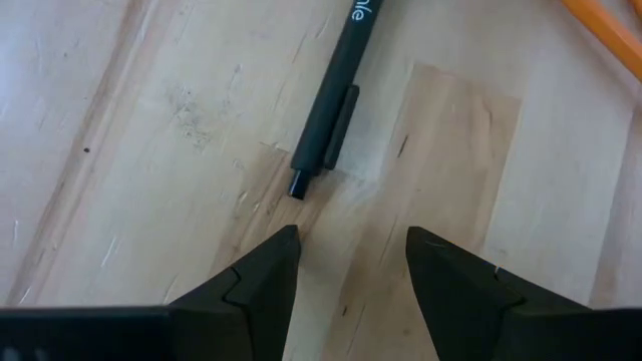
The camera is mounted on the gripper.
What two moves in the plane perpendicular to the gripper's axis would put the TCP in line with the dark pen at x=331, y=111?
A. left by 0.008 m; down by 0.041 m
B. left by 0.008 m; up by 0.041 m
B

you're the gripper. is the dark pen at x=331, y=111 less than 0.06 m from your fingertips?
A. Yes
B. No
A

